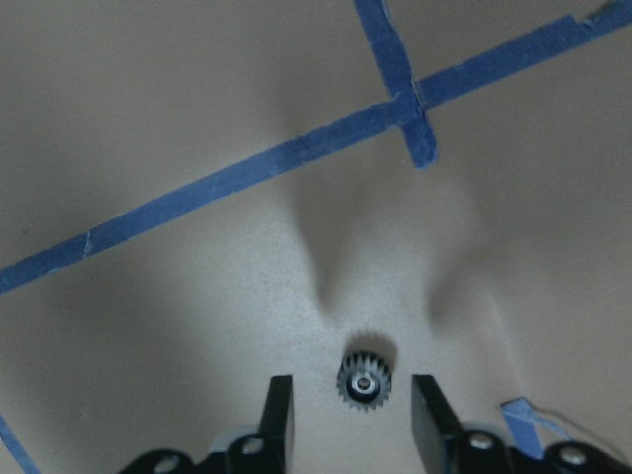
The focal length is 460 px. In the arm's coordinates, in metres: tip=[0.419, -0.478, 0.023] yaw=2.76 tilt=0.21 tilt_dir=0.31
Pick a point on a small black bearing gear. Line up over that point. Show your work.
Small black bearing gear: pixel (362, 384)
Spot straight below the gripper: (358, 361)
Error right in the picture ≈ 0.002 m
Error up in the picture ≈ -0.011 m
Picture right, in the arm's axes = (cos(yaw), sin(yaw)) = (cos(2.76), sin(2.76)) = (-0.928, 0.372)
Picture up, in the arm's axes = (-sin(yaw), cos(yaw)) = (-0.372, -0.928)
Move = error right × picture right + error up × picture up = 0.002 × (-0.928, 0.372) + (-0.011) × (-0.372, -0.928) = (0.002, 0.011) m
Target = tip + move = (0.419, -0.478) + (0.002, 0.011) = (0.421, -0.467) m
Distance to move = √(0.002² + 0.011²) = 0.011 m
Already lined up (within 0.02 m)? 0.011 < 0.02, so yes
